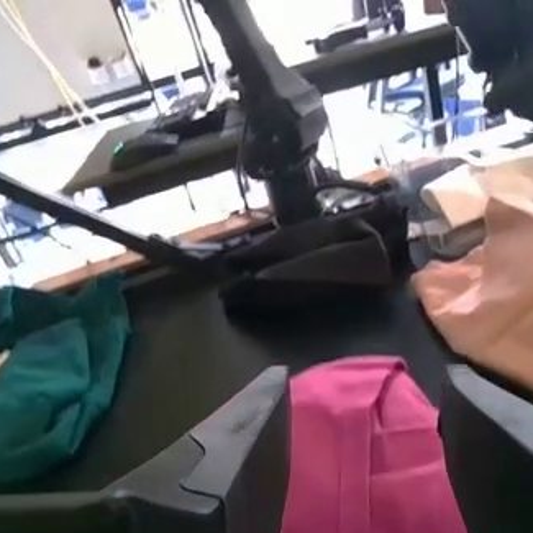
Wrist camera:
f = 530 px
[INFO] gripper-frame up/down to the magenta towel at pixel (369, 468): 0.096 meters down
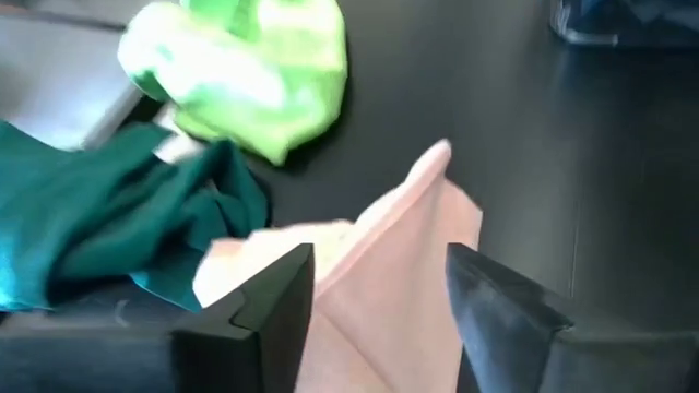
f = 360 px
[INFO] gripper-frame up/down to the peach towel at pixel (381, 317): 0.044 meters down
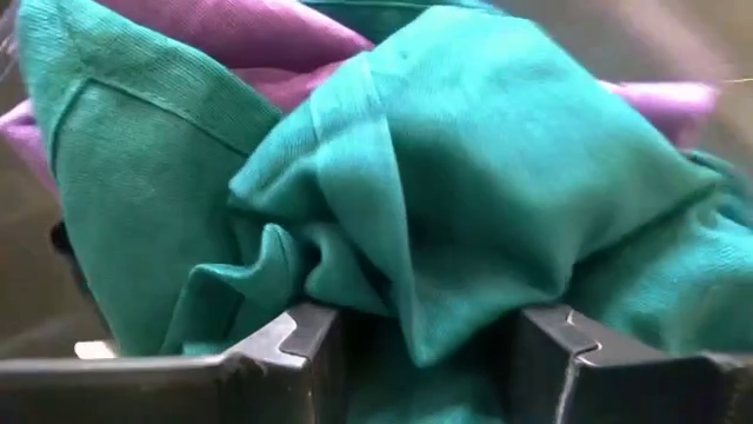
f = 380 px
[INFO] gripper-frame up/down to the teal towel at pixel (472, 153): 0.040 meters up
